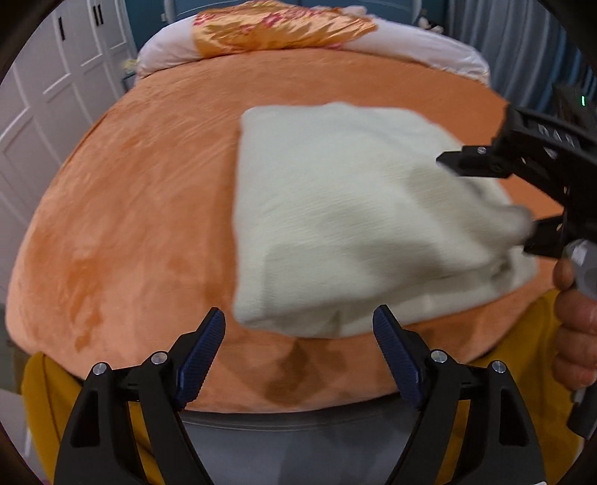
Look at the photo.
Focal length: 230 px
(1) How far are the point at x=120, y=166 and the bed located at x=141, y=224 from each other (millimetres)? Use a full sentence.
Solution: The segment joining the point at x=120, y=166 and the bed located at x=141, y=224 has a length of 172 millimeters.
(2) How far away does the bed located at x=141, y=224 sit from the point where this was shot (millimetres)? Use a full sentence.
Solution: Measured from the camera, the bed located at x=141, y=224 is 210 millimeters away.
(3) Of the point at x=120, y=166 and the point at x=254, y=279, which one is farther from the camera? Use a full sentence.
Solution: For the point at x=254, y=279 versus the point at x=120, y=166, the deeper object is the point at x=120, y=166.
(4) the camera and the point at x=320, y=266 more than 240 millimeters apart? (yes/no)
Solution: no
